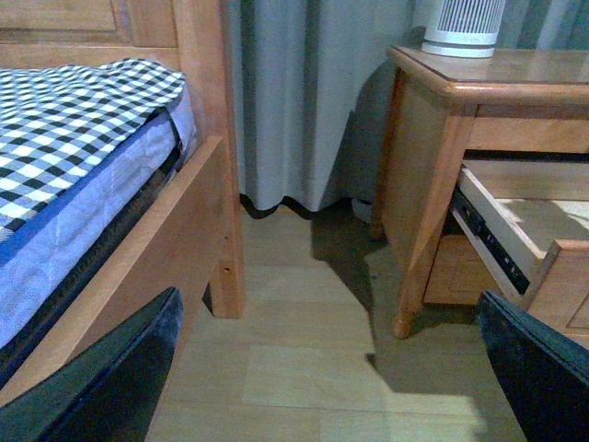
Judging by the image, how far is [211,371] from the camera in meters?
0.646

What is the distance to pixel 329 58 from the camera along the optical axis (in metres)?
0.832

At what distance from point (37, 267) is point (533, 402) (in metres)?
0.255

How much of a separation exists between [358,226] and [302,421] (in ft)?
2.029

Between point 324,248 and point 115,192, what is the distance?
28.43 inches

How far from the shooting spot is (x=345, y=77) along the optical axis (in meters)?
0.869

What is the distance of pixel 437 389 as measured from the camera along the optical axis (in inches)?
24.66

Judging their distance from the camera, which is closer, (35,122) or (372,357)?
(35,122)

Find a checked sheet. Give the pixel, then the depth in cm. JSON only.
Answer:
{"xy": [75, 121], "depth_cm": 30.2}

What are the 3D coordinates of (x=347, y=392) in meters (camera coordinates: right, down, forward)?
(0.090, 0.282, 0.619)

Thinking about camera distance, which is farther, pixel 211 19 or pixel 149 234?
pixel 211 19

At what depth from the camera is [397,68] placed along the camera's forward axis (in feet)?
2.458

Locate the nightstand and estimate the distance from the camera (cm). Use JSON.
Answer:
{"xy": [433, 166], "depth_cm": 51.7}

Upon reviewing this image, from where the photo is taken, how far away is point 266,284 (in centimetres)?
84.3

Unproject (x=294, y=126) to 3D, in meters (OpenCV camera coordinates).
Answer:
(0.002, -0.264, 0.976)

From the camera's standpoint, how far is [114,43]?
48.9 centimetres

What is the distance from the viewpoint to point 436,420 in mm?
582

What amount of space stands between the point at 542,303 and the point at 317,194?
0.744 m

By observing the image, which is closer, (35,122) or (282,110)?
(35,122)
